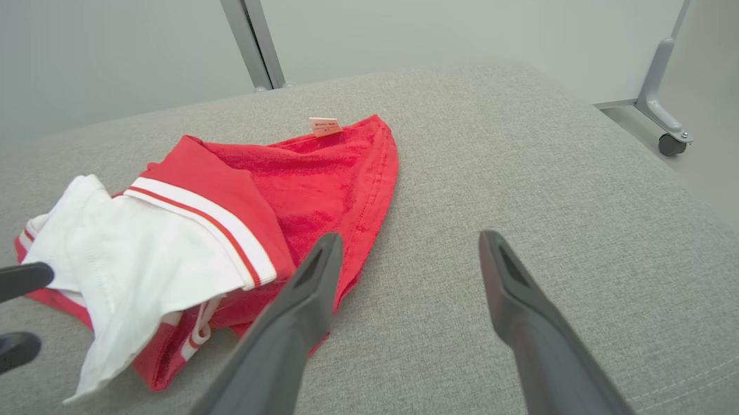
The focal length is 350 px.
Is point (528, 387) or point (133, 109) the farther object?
point (133, 109)

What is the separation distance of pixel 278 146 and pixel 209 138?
0.106m

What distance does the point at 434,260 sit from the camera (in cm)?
24.5

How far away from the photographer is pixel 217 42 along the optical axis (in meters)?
0.766

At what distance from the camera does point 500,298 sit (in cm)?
8.0

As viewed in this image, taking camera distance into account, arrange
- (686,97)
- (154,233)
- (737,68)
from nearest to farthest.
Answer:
(154,233), (686,97), (737,68)

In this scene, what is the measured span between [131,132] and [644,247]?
0.553 m

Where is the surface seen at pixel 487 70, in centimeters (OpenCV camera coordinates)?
(16.7, -19.4, 47.8)

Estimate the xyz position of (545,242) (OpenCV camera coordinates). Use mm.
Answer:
(131, 26, 245)

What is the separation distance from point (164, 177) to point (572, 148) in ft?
1.163

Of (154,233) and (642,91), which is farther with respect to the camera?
(642,91)

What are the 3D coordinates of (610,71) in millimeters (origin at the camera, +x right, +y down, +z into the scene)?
(658, -373, 880)

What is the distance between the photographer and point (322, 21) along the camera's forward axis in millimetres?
757

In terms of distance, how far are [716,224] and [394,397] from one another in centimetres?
29.2

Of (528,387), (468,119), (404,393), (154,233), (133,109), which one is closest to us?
(528,387)

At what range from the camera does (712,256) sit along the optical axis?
0.226 m

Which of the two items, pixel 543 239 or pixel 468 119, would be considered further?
pixel 468 119

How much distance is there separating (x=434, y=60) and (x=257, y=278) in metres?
0.783

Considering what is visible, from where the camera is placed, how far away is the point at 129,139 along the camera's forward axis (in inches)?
16.92

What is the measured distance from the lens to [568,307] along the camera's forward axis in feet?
0.697

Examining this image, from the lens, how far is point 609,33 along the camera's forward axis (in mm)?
813

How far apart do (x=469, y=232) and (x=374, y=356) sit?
11.4cm

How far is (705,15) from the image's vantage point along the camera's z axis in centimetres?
146.7
